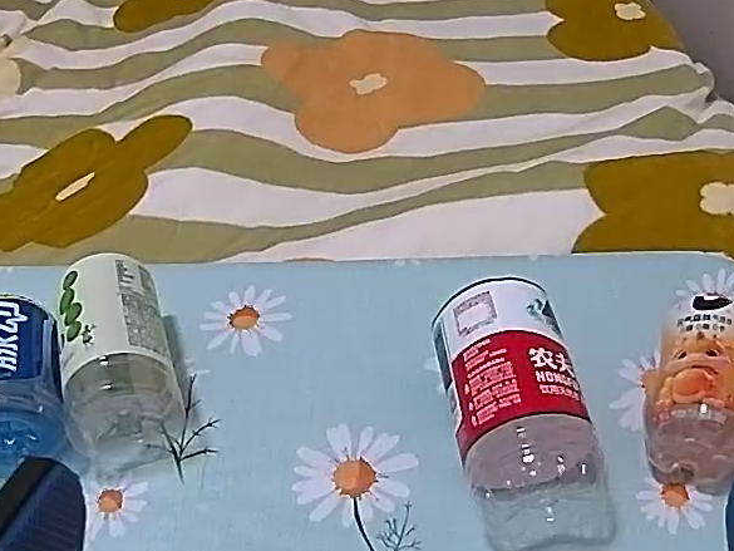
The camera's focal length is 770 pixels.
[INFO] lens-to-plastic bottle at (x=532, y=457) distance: 33.4 cm
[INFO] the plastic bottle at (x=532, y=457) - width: 5.9 cm
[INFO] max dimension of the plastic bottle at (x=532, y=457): 13.4 cm
